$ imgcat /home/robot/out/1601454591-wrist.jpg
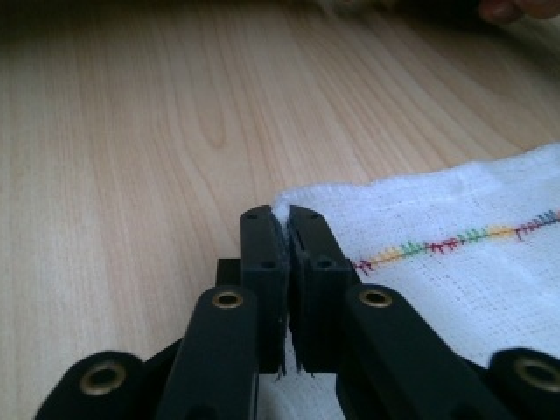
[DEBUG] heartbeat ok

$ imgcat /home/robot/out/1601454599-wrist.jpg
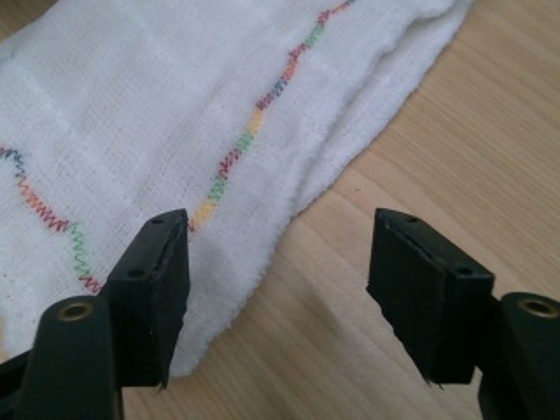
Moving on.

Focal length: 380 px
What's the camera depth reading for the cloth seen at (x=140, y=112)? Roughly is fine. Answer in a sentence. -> Looking through the camera, the cloth seen at (x=140, y=112) is about 14 centimetres away.
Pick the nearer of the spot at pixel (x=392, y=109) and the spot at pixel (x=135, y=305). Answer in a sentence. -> Between the spot at pixel (x=392, y=109) and the spot at pixel (x=135, y=305), the one that comes first in depth is the spot at pixel (x=135, y=305).
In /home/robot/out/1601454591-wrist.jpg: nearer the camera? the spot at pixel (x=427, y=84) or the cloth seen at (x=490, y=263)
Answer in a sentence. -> In the comparison between the spot at pixel (x=427, y=84) and the cloth seen at (x=490, y=263), the closer to the camera is the cloth seen at (x=490, y=263).
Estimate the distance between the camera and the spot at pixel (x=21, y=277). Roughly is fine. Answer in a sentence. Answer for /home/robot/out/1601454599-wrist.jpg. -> The range from the camera to the spot at pixel (x=21, y=277) is 11 centimetres.
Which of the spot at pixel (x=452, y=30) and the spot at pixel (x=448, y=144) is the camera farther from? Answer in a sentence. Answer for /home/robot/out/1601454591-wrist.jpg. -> Given the spot at pixel (x=452, y=30) and the spot at pixel (x=448, y=144), the farther one from the lens is the spot at pixel (x=452, y=30).
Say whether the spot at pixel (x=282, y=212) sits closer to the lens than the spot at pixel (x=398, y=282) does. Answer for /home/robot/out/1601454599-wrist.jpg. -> No.
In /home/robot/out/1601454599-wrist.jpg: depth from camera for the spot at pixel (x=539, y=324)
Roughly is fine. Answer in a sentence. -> Relative to the camera, the spot at pixel (x=539, y=324) sits at a depth of 6 centimetres.
